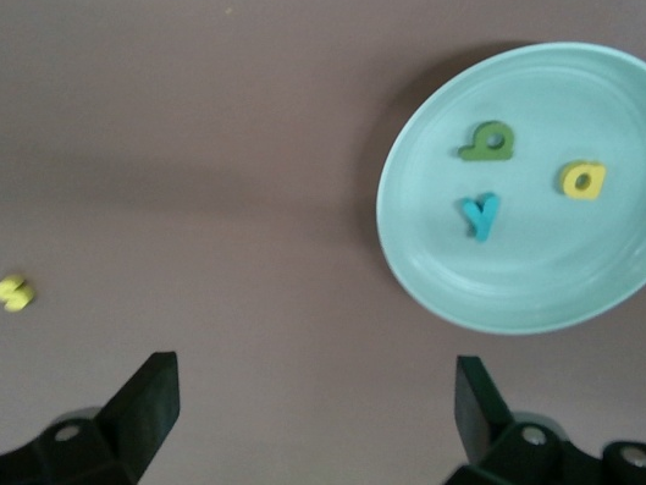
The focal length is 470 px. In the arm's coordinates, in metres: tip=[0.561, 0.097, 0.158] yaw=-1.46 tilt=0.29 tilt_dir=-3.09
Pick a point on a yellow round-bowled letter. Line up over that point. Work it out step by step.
Yellow round-bowled letter: pixel (581, 180)
Going straight down, the gripper lands at: (337, 186)
Gap right in the picture ≈ 0.159 m
Gap up in the picture ≈ 0.005 m
Picture right, in the arm's axes = (cos(yaw), sin(yaw)) = (cos(-1.46), sin(-1.46)) = (0.111, -0.994)
Picture up, in the arm's axes = (-sin(yaw), cos(yaw)) = (0.994, 0.111)
Move = gap right · picture right + gap up · picture up = 0.159 · (0.111, -0.994) + 0.005 · (0.994, 0.111) = (0.023, -0.157) m
New position = tip + move = (0.561, 0.097) + (0.023, -0.157) = (0.584, -0.060) m
Length of the move = √(0.023² + (-0.157)²) = 0.159 m
Lined up before moving (within 0.02 m)? 0.159 ≥ 0.02, so no
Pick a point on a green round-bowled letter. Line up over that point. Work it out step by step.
Green round-bowled letter: pixel (486, 141)
Going straight down, the gripper lands at: (337, 186)
Gap right in the picture ≈ 0.093 m
Gap up in the picture ≈ 0.034 m
Picture right, in the arm's axes = (cos(yaw), sin(yaw)) = (cos(-1.46), sin(-1.46)) = (0.111, -0.994)
Picture up, in the arm's axes = (-sin(yaw), cos(yaw)) = (0.994, 0.111)
Move = gap right · picture right + gap up · picture up = 0.093 · (0.111, -0.994) + 0.034 · (0.994, 0.111) = (0.044, -0.089) m
New position = tip + move = (0.561, 0.097) + (0.044, -0.089) = (0.605, 0.008) m
Length of the move = √(0.044² + (-0.089)²) = 0.099 m
Lined up before moving (within 0.02 m)? 0.099 ≥ 0.02, so no
